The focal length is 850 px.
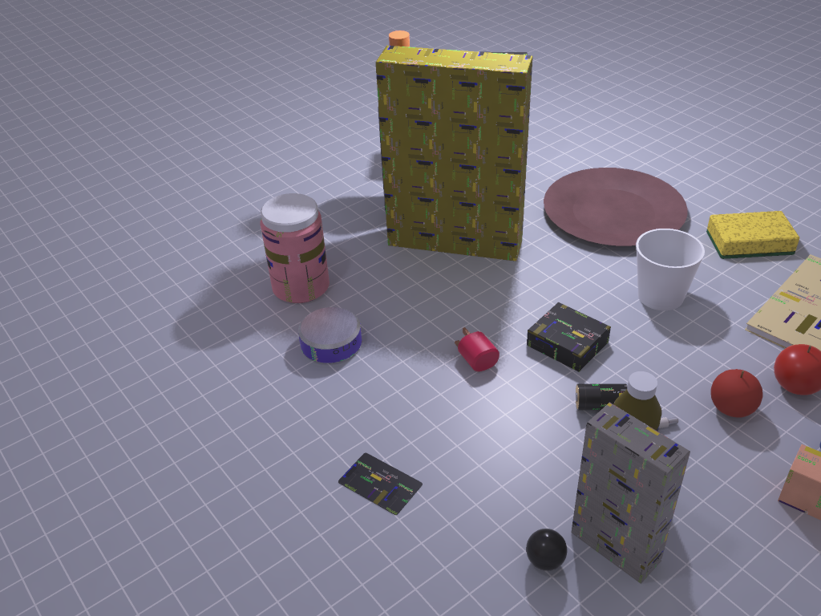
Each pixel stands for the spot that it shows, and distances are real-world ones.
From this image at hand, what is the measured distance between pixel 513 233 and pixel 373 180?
0.337 meters

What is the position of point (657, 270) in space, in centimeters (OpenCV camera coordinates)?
(33.6, -5.1, 115.8)

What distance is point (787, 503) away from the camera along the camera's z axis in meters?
0.950

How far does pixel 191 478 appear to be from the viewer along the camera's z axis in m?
1.014

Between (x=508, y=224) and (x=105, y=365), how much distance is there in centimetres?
60.9

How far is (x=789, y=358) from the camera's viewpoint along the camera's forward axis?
1055 mm

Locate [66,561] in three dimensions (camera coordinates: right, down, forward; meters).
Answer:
(-0.377, 0.277, 0.933)

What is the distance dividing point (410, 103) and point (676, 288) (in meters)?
0.448

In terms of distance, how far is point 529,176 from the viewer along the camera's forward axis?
1498mm

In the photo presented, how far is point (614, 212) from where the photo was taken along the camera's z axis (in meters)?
1.395

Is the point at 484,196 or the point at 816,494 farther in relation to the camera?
the point at 484,196

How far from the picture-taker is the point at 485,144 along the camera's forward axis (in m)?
1.196

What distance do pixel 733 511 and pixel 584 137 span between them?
84.4 cm

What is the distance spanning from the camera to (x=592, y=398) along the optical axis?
3.448ft

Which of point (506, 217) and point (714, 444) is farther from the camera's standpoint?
point (506, 217)

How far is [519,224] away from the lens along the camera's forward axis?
50.10 inches

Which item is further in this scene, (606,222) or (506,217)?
(606,222)

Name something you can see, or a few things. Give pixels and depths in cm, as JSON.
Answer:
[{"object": "can", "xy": [329, 335], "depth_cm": 114.6}]
